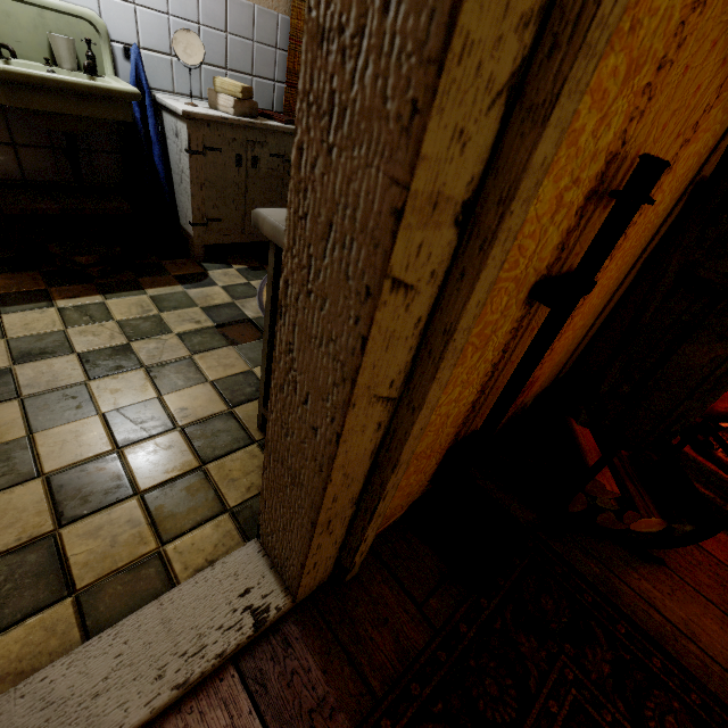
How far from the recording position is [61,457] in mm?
1234

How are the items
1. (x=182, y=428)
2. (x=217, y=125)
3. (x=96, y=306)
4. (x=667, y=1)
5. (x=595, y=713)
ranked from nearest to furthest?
(x=667, y=1) < (x=595, y=713) < (x=182, y=428) < (x=96, y=306) < (x=217, y=125)

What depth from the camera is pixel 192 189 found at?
2.26m

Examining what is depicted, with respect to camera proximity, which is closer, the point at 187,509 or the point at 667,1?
the point at 667,1

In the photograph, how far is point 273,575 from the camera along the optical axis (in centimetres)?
107

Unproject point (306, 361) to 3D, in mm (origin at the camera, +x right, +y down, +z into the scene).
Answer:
(-99, -5, 630)

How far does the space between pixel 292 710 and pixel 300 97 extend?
1247 mm

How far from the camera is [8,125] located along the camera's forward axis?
1.94 metres

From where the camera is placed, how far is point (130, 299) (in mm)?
2023

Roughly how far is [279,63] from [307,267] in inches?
115

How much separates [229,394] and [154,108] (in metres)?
1.89

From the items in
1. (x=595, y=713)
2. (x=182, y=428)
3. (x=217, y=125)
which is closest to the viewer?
(x=595, y=713)

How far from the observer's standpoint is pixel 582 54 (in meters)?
0.37

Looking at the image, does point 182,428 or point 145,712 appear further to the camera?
point 182,428

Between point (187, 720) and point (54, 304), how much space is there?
1.92 metres

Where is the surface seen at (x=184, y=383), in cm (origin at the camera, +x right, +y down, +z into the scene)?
(-80, 9, 162)

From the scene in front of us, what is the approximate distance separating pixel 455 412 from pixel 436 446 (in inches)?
5.6

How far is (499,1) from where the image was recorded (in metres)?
0.32

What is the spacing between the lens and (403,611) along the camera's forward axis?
110cm

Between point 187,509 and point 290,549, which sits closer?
point 290,549

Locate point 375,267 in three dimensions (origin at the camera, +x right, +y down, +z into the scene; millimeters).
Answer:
(15, -119, 449)

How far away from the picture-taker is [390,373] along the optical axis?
23.5 inches

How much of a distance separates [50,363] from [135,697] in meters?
1.33
